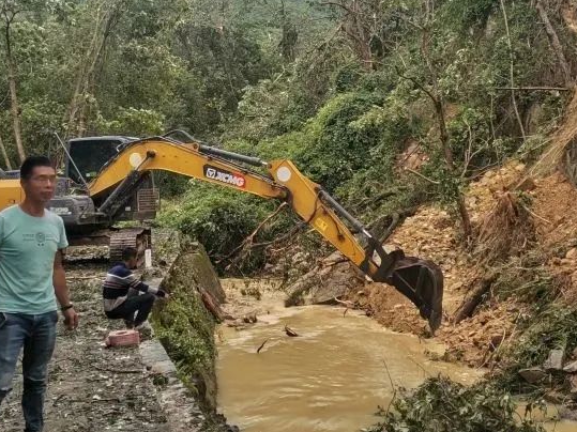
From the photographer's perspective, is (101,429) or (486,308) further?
(486,308)

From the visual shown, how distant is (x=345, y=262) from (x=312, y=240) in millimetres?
1689

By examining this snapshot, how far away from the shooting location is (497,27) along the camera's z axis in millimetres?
16774

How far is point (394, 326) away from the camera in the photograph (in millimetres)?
11257

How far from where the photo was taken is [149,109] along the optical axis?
25.3 metres

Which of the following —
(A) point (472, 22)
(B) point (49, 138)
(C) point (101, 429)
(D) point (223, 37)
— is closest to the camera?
(C) point (101, 429)

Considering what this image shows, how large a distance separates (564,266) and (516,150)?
5.28 meters

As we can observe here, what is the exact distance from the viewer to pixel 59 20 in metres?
24.1

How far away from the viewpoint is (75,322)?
4.87 m

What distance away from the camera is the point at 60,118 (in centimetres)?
2314

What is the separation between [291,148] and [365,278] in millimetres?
7856

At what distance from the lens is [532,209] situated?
36.9 feet

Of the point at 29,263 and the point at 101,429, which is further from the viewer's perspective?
the point at 101,429

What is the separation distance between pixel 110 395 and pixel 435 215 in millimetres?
8949

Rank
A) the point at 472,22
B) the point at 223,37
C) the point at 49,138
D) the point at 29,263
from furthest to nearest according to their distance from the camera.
the point at 223,37 → the point at 49,138 → the point at 472,22 → the point at 29,263

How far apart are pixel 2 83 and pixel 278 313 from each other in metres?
13.8

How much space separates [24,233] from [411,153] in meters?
13.5

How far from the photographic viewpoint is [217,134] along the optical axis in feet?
96.1

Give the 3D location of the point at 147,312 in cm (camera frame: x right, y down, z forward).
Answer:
(-136, 94, 752)

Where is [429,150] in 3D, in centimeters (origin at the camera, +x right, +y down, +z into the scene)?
(286, -133, 1555)

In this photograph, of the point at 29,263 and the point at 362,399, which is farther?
the point at 362,399

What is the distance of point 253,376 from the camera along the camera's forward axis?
9.10m

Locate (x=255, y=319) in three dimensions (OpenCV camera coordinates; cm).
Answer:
(-52, 162, 1212)
